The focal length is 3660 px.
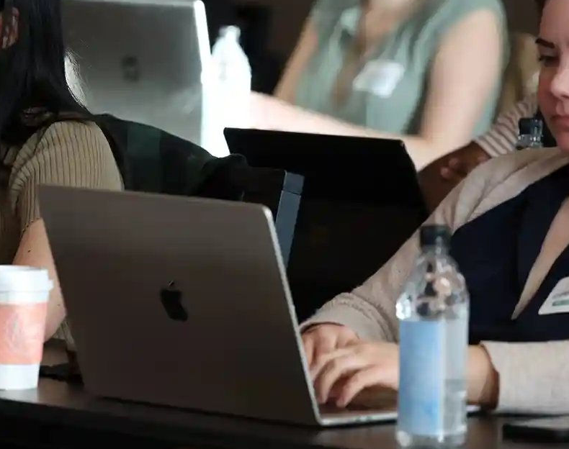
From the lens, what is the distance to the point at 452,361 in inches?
137

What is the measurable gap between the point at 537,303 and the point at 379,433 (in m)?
0.90

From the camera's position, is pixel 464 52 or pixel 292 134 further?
pixel 464 52

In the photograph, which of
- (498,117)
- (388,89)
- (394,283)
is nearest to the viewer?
(394,283)

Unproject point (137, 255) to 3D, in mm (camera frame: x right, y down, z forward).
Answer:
(-148, 32, 3708)

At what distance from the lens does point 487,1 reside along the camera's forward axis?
8313 millimetres

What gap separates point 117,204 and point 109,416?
0.22 m

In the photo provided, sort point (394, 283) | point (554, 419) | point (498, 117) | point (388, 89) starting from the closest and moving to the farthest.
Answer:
point (554, 419)
point (394, 283)
point (498, 117)
point (388, 89)

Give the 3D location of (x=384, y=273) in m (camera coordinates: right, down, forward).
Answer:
(0.13, 0.06, 4.81)

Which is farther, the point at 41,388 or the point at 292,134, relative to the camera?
the point at 292,134

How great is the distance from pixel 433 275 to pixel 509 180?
114 cm

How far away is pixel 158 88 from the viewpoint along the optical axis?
7236mm

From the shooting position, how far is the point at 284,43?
13220 millimetres

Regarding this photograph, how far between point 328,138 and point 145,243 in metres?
1.71

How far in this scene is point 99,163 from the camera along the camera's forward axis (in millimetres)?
4903

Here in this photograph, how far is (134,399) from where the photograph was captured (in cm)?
385

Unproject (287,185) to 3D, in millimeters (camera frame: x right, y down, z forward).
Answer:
(4, -48, 4523)

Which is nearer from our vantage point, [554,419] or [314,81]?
[554,419]

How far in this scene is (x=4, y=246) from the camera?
16.3 feet

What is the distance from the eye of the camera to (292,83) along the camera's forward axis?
355 inches

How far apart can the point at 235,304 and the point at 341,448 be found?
0.32 meters

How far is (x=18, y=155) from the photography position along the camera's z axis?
5016mm

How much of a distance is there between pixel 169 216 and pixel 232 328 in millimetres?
127
